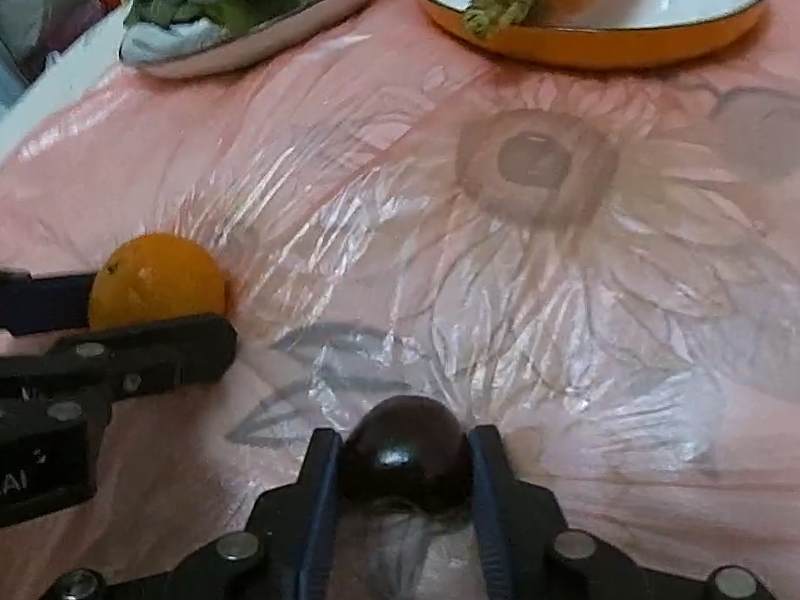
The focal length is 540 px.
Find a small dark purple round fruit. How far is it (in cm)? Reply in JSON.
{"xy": [407, 452], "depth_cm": 10.6}
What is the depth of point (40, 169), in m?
0.243
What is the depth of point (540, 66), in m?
0.183
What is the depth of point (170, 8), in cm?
22.2
